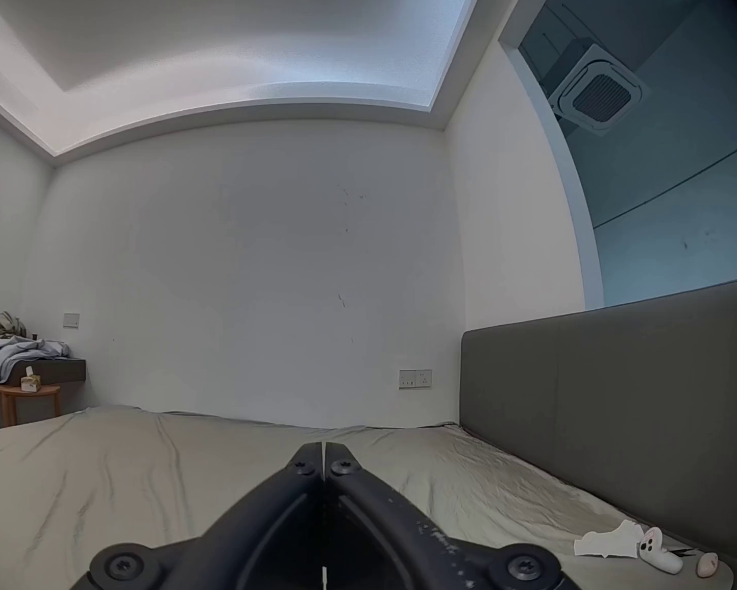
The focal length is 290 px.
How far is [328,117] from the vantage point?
1698mm

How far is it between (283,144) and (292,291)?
3.160ft

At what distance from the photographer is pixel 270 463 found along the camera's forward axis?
82.0 cm

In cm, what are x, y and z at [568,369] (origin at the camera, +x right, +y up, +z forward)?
(59.8, -20.2, 71.3)

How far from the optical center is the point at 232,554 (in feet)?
0.130

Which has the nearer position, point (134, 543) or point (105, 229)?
point (134, 543)

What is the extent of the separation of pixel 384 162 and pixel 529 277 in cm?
111.7

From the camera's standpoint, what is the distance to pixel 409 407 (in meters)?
1.439

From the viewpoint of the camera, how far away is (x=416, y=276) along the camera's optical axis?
5.176ft

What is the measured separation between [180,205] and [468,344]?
5.952 ft

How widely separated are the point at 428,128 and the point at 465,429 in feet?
6.212

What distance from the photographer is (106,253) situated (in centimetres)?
133.1

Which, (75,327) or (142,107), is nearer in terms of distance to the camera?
(75,327)

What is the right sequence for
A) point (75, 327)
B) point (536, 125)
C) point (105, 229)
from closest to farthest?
point (536, 125)
point (75, 327)
point (105, 229)

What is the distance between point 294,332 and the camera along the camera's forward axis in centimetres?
142.9

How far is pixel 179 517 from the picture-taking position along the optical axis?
0.407m

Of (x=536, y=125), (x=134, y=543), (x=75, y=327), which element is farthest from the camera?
(x=75, y=327)

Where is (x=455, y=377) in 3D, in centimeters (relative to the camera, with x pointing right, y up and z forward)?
(48.0, -43.8, 150.2)

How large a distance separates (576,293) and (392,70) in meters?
1.770

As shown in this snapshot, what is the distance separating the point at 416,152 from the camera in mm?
1749

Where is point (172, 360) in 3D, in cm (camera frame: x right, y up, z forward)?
(-105.7, -34.2, 130.0)

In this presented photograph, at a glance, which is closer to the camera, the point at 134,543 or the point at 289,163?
the point at 134,543

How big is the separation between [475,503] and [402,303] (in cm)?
106.2
